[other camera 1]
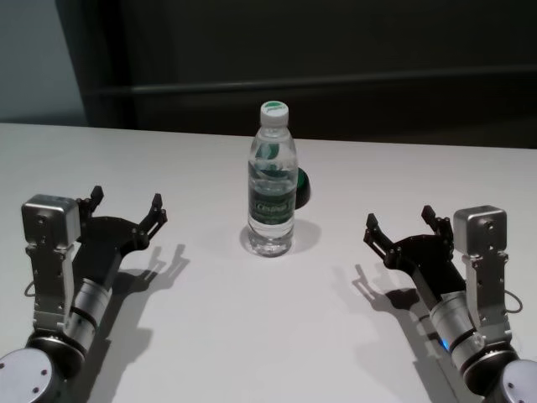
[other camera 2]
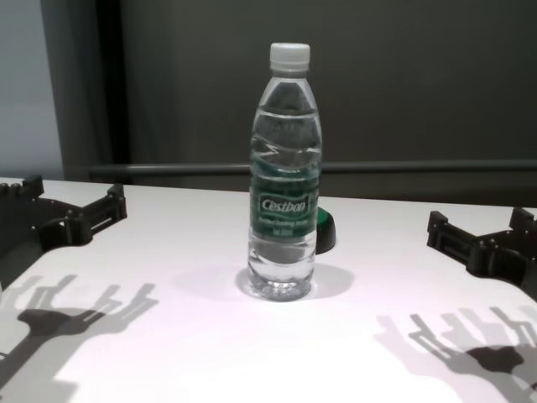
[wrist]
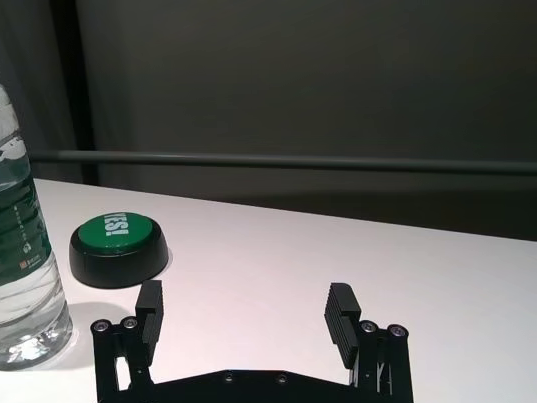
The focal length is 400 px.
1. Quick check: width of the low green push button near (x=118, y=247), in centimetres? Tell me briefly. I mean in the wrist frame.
Maybe 8.3 centimeters.
